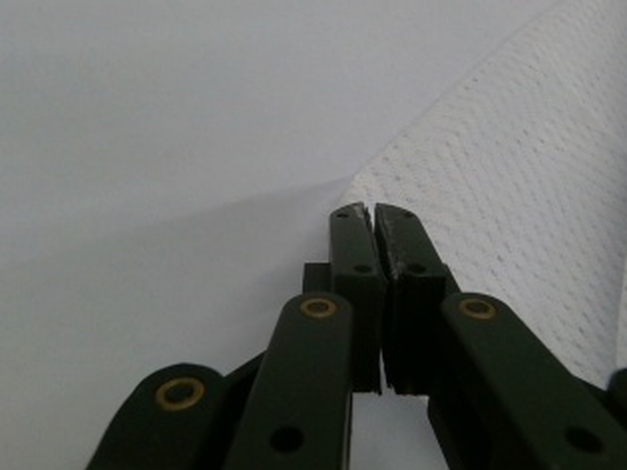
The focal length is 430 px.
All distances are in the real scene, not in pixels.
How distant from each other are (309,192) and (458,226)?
0.169 feet

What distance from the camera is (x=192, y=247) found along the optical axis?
0.119 meters

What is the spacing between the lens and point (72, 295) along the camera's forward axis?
108 mm

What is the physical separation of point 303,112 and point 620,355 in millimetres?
134

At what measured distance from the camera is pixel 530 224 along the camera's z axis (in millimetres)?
155

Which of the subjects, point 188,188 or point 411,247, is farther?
point 188,188

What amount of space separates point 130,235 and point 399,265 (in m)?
0.073

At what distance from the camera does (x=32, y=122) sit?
120 millimetres

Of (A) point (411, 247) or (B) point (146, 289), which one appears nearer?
(A) point (411, 247)

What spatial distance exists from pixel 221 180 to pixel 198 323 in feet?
0.136

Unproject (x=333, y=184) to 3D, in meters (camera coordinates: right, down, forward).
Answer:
(0.006, -0.016, 0.135)

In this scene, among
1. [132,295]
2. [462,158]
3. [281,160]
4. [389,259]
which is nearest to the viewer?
[389,259]

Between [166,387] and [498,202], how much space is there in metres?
0.131

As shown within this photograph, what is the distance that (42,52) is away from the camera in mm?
127

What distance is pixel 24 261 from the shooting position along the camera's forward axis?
0.108 meters

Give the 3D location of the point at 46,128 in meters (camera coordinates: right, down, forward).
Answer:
(-0.073, -0.029, 0.120)

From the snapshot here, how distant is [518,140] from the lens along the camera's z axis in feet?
0.546

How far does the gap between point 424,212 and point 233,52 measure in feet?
0.267

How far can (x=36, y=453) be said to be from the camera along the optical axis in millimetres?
97

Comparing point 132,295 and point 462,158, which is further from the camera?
point 462,158

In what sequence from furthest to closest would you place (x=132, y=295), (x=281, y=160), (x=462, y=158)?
(x=462, y=158)
(x=281, y=160)
(x=132, y=295)

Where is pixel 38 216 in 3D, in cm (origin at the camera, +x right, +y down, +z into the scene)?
(-7.0, -0.5, 11.2)

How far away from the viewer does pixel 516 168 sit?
0.162 metres
